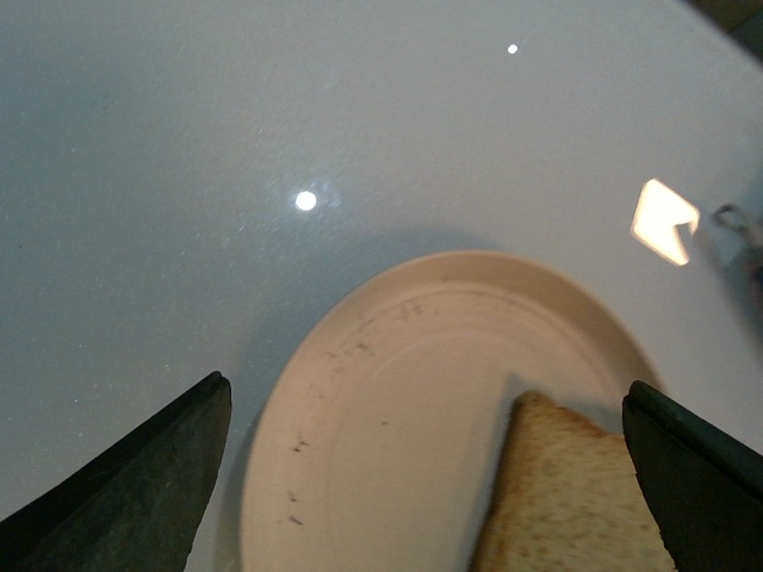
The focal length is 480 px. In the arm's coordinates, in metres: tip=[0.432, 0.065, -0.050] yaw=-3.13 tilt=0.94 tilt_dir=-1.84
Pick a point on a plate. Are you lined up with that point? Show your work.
Plate: at (382, 406)
Where the gripper would land, going straight down: (300, 431)
Error right in the image ≈ 0.038 m
Error up in the image ≈ 0.014 m
Image right, in the arm's axes = (cos(yaw), sin(yaw)) = (cos(-3.13), sin(-3.13)) = (-1.000, -0.012)
Image up, in the arm's axes = (-sin(yaw), cos(yaw)) = (0.012, -1.000)
Move = error right * image right + error up * image up = 0.038 * (-1.000, -0.012) + 0.014 * (0.012, -1.000) = (-0.038, -0.014) m
New position = tip + move = (0.432, 0.065) + (-0.038, -0.014) = (0.394, 0.051) m
Length of the move = sqrt((-0.038)^2 + (-0.014)^2) = 0.040 m
Lined up (within 0.02 m)? 0.040 >= 0.02, so no
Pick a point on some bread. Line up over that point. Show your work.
Bread: at (572, 502)
Where the gripper would land, going straight down: (300, 431)
Error right in the image ≈ 0.123 m
Error up in the image ≈ -0.027 m
Image right, in the arm's axes = (cos(yaw), sin(yaw)) = (cos(-3.13), sin(-3.13)) = (-1.000, -0.012)
Image up, in the arm's axes = (-sin(yaw), cos(yaw)) = (0.012, -1.000)
Move = error right * image right + error up * image up = 0.123 * (-1.000, -0.012) + (-0.027) * (0.012, -1.000) = (-0.123, 0.026) m
New position = tip + move = (0.432, 0.065) + (-0.123, 0.026) = (0.309, 0.091) m
Length of the move = sqrt((-0.123)^2 + 0.026^2) = 0.126 m
Lined up before moving (within 0.02 m)? 0.126 >= 0.02, so no
